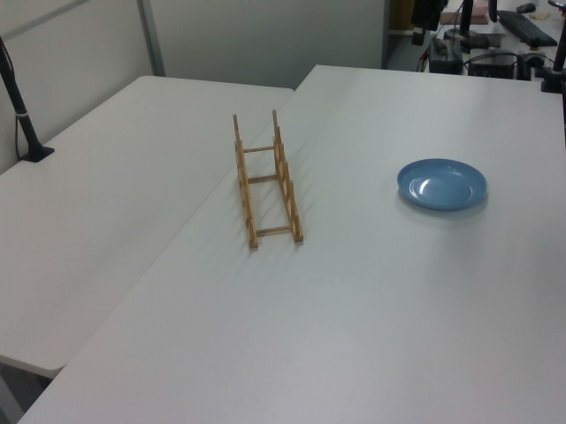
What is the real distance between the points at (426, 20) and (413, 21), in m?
0.028
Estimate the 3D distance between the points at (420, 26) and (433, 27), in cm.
12.1
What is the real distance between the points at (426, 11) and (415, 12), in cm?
2.1
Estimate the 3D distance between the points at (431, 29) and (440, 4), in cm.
5.9
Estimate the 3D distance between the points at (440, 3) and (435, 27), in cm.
5.8
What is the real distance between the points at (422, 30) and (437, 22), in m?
0.099
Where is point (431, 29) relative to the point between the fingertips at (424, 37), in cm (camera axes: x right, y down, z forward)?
2.0, -2.6, 2.9
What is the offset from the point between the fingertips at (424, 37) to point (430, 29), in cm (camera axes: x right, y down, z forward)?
1.9, -2.6, 3.0
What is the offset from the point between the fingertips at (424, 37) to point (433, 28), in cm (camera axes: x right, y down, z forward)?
2.5, -2.6, 2.5
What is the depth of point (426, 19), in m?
1.006
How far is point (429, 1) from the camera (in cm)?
97.3
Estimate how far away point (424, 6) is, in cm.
97.6
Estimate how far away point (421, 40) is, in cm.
103.3
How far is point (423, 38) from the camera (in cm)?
103.0
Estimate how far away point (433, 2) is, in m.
1.007
